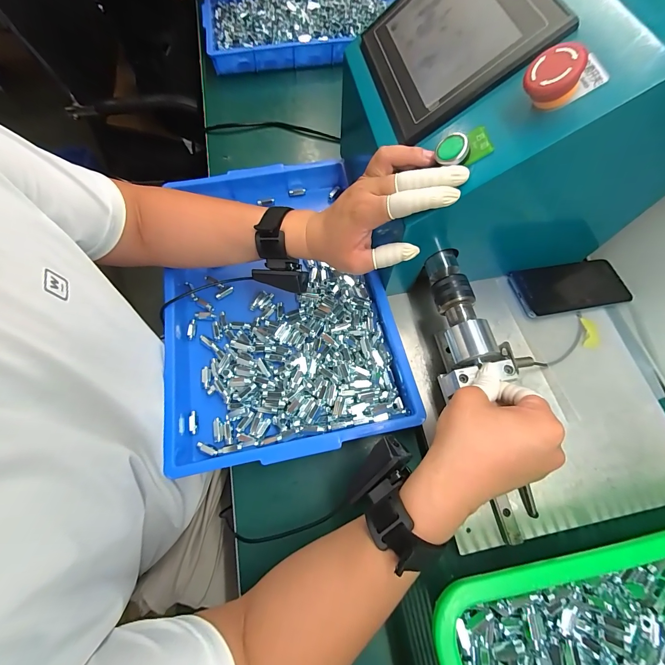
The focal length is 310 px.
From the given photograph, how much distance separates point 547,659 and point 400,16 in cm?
65.8

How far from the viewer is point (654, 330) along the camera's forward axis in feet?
1.358

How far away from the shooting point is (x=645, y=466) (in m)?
0.350

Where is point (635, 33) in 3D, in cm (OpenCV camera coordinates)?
(21.7, -21.4, 22.3)

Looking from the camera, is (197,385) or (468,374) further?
(197,385)

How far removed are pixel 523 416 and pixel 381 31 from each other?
1.467 feet

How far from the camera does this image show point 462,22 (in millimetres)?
306

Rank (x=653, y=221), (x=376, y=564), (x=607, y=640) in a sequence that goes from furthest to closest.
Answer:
(x=653, y=221)
(x=607, y=640)
(x=376, y=564)

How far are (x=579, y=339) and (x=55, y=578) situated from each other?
54.8cm

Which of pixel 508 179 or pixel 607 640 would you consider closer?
pixel 607 640

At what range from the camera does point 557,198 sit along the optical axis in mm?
405

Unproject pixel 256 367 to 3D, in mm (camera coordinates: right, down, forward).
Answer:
(-97, 45, 397)

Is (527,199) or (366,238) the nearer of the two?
(366,238)

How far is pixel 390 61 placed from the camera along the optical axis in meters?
0.353

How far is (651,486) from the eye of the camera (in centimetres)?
34.3

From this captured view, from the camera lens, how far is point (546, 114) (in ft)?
0.817

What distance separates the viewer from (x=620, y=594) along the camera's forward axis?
30.4 centimetres

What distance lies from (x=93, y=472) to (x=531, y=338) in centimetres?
47.8

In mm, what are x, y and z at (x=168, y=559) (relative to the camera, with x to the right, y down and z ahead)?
(-241, 333, 457)

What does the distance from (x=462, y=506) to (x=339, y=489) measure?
0.170 meters

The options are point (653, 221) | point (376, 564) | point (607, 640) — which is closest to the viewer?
point (376, 564)

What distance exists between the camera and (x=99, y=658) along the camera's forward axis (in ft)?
0.617

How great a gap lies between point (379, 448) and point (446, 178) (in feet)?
0.819
